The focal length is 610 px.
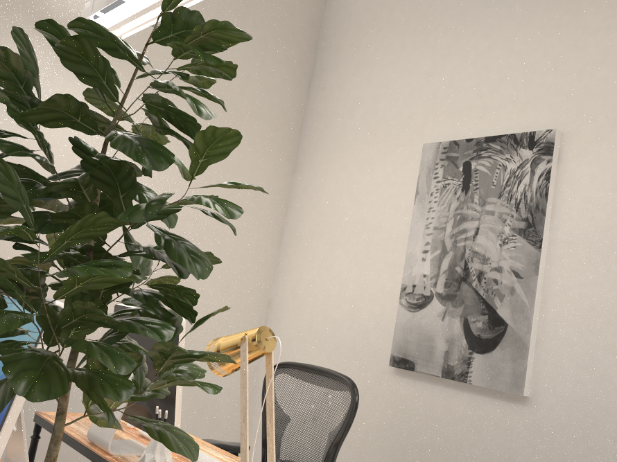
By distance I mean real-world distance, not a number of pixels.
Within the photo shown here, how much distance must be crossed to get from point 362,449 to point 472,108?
72.8 inches

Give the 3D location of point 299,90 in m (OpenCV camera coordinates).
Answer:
(-0.06, -0.94, 4.13)

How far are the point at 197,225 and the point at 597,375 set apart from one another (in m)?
2.23

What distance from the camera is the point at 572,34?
2.86 metres

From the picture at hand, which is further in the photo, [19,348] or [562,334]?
[562,334]

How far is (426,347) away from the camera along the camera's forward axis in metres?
2.98

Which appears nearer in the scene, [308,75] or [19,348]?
[19,348]

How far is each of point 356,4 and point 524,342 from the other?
2.49 metres

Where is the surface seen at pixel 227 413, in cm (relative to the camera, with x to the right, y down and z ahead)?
(-49, 112, 376)

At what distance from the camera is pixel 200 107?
79 centimetres

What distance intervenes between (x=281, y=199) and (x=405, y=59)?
117 cm

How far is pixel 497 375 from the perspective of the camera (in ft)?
8.80

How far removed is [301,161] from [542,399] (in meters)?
2.16

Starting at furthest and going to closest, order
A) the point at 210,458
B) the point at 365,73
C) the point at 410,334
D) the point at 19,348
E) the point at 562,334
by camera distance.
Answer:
the point at 365,73 > the point at 410,334 > the point at 562,334 > the point at 210,458 > the point at 19,348

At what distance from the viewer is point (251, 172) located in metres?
3.87

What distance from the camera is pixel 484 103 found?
3123 millimetres

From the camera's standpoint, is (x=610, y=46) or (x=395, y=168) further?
(x=395, y=168)

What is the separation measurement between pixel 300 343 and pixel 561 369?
1584mm

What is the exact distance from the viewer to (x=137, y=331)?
2.61 feet

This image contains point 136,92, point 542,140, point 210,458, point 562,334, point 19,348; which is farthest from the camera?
point 136,92

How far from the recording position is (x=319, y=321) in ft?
11.9

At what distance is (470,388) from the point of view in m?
2.81

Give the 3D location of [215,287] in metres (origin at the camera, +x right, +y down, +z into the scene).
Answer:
(-0.56, 0.34, 3.69)
